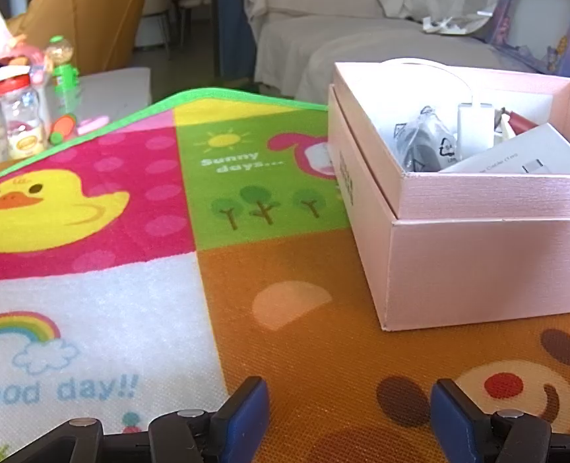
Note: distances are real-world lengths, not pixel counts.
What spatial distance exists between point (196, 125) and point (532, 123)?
0.28 metres

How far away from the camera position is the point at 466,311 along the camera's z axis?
0.19 metres

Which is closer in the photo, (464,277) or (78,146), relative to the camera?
(464,277)

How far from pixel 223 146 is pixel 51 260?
0.18 m

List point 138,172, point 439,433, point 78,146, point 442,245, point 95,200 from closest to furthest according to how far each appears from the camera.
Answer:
point 439,433 → point 442,245 → point 95,200 → point 138,172 → point 78,146

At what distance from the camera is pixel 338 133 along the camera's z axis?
11.48 inches

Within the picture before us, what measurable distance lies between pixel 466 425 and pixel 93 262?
209 mm

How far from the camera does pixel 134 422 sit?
16.0 cm

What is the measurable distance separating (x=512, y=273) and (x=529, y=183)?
0.128ft

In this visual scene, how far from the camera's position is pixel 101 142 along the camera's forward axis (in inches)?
15.60

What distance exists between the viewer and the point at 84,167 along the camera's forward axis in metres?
0.36

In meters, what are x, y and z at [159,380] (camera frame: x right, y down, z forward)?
(-0.049, 0.056, 0.178)

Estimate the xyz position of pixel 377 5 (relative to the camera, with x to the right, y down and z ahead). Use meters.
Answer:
(0.367, -0.970, 1.923)

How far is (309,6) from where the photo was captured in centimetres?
189.4

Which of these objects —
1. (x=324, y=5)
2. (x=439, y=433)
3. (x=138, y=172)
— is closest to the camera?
(x=439, y=433)

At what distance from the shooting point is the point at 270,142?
0.39 meters

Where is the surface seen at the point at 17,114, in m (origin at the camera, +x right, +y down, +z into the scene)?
(-0.431, -0.192, 0.692)

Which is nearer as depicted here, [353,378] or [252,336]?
[353,378]

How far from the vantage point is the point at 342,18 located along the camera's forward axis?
179.0 centimetres

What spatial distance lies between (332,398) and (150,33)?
4.02 metres

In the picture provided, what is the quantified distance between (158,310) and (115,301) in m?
0.03

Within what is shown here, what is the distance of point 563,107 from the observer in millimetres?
343

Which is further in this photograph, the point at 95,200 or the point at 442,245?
the point at 95,200
